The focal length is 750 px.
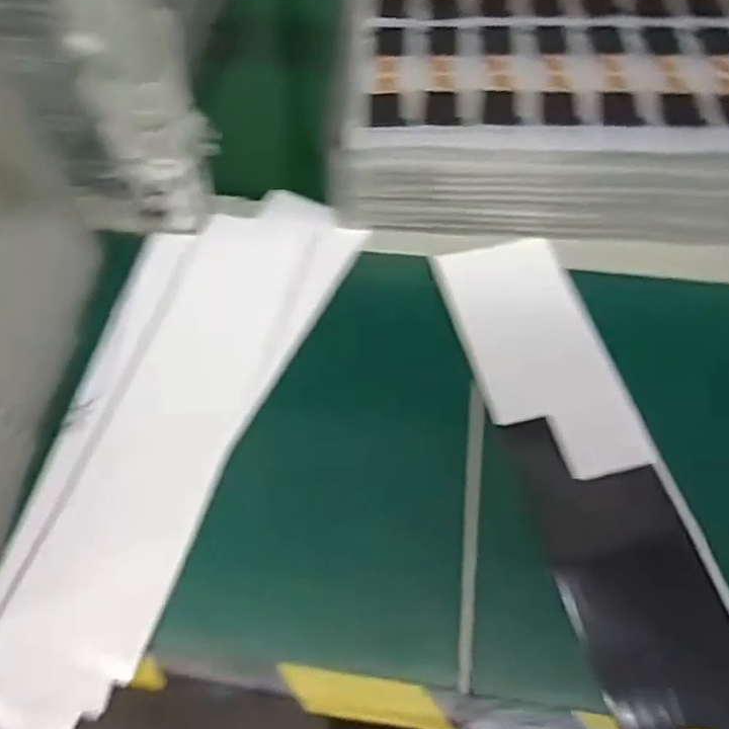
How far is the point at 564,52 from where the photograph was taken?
531 mm

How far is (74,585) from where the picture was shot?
1.382ft

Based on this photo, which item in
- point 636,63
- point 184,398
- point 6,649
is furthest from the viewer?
point 636,63

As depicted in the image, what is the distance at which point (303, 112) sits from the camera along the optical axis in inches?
27.74

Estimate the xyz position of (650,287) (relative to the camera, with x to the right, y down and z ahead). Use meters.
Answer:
(0.270, -0.077, 0.728)

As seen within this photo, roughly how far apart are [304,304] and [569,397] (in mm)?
184

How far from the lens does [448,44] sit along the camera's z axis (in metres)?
0.540

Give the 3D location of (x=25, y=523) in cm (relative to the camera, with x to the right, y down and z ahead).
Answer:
(-19.9, 9.2, 43.6)

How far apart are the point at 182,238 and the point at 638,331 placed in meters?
0.449

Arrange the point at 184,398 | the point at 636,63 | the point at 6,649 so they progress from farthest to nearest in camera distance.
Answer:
1. the point at 636,63
2. the point at 184,398
3. the point at 6,649

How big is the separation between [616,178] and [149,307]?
323 mm

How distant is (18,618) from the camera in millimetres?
412

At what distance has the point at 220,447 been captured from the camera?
17.88 inches

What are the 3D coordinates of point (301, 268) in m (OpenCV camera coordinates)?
(-0.046, -0.070, 0.529)

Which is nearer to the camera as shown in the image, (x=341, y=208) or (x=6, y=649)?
(x=6, y=649)

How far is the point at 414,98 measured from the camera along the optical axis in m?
0.506

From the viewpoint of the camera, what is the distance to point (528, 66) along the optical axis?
1.718 ft

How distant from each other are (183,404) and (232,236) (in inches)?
5.64

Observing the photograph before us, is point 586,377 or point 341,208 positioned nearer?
point 586,377

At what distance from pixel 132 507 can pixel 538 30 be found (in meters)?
0.434

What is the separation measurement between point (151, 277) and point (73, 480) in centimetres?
15.5

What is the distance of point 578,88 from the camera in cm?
51.0
